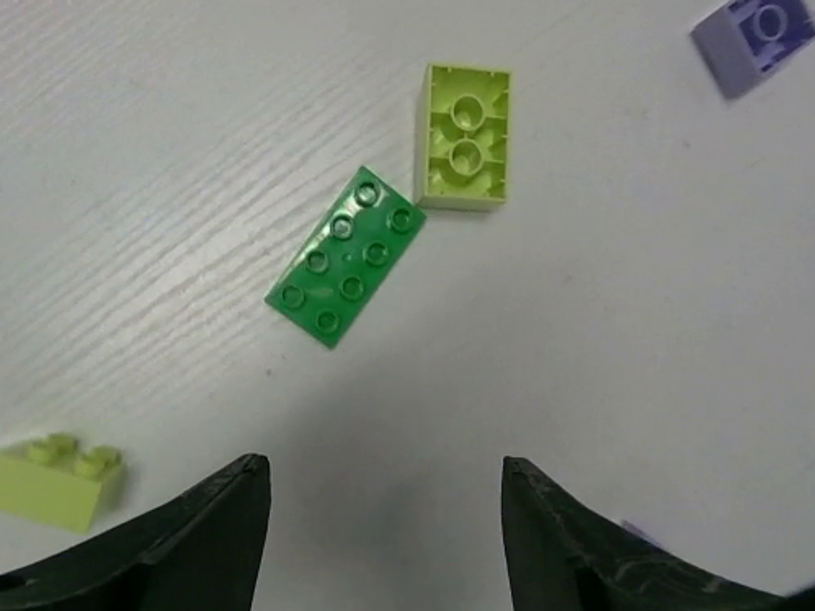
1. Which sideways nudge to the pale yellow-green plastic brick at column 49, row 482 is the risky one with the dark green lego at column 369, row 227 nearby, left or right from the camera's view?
right
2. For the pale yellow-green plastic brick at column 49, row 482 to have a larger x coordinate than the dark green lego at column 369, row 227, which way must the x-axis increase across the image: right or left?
left
